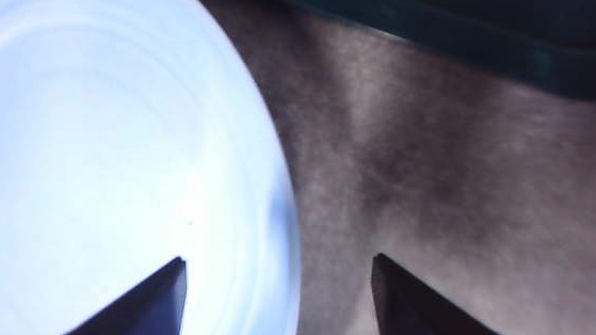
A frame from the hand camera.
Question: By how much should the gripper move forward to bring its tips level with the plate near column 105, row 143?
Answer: approximately 0.063m

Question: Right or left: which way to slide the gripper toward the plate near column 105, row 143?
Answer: left

